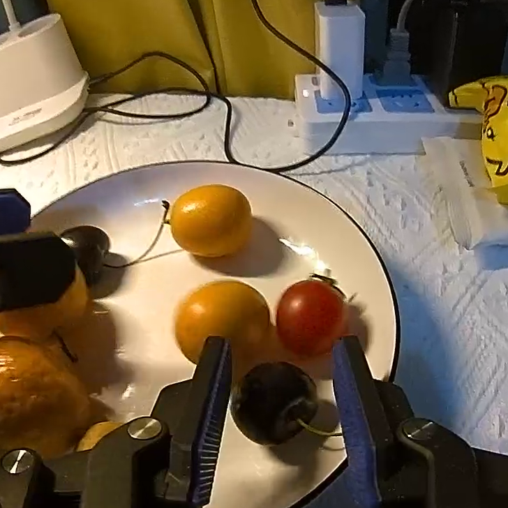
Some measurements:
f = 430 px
**Is the tomato at (312,306) broader than 1 cm? Answer yes or no.**
yes

**In the displayed image, does the dark fruit at (277,394) lie down or up relative to the tomato at (312,306)?**
down

**Would a person carrying the white plate at (130,356) over to the dark fruit at (277,394) have to move it toward the right or the left side of the photo?**
right

**Taking the tomato at (312,306) as the fixed target, in which direction, right or left, must the white plate at (130,356) travel within the frame?**
right

